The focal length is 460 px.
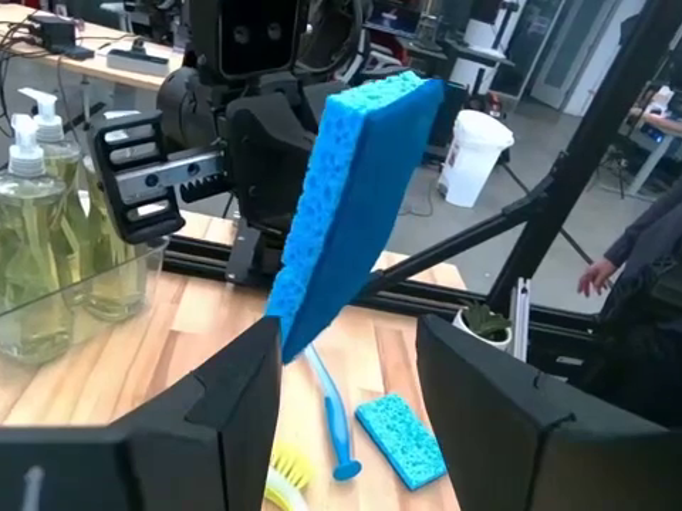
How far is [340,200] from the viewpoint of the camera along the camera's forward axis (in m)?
0.13

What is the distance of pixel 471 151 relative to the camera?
334.3 cm

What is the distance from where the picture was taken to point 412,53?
3624mm

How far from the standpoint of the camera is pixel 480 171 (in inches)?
134.73

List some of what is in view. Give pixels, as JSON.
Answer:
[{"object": "clear bin", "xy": [51, 307]}]

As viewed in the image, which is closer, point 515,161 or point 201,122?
point 201,122

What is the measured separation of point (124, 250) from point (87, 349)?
0.400 ft

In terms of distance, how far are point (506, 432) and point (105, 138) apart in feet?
0.62

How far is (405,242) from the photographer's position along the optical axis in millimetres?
2822

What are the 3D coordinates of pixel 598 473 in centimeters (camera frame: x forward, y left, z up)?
(5.1, -2.8, -2.3)

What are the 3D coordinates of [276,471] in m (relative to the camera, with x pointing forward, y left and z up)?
(0.416, 0.060, -0.199)

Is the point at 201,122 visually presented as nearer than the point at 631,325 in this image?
Yes

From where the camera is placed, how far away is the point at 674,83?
4675mm

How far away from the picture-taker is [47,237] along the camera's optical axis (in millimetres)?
428

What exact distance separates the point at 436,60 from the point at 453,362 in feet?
13.12

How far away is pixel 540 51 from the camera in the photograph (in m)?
5.17

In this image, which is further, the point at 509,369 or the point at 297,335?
the point at 297,335

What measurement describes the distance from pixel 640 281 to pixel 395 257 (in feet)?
1.29
